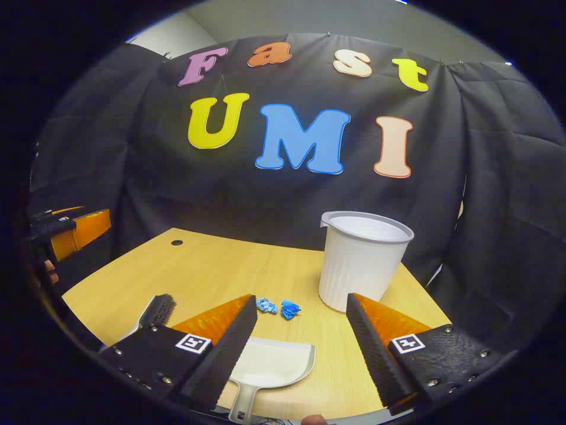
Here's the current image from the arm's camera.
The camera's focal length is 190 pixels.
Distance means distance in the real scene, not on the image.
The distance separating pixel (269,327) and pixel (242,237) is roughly 54cm.
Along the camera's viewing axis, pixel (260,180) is 78cm out.
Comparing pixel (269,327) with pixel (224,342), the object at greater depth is pixel (269,327).
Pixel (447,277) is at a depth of 57cm.
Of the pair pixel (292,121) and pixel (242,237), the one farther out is pixel (242,237).
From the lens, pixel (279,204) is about 79cm away.
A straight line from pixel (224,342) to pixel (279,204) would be 73cm long.
